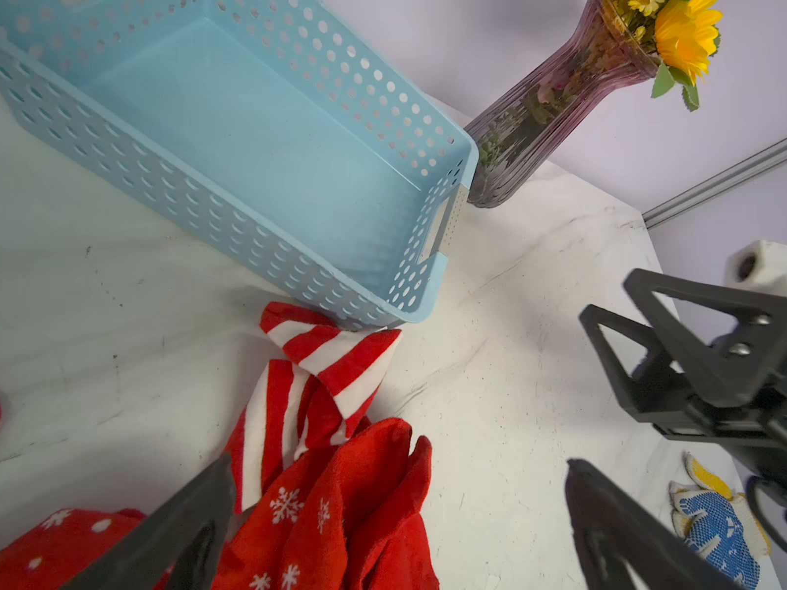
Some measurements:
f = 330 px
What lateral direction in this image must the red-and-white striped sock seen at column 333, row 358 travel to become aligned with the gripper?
right
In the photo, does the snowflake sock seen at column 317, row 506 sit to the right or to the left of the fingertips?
left
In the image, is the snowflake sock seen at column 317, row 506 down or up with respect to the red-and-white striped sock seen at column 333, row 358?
down
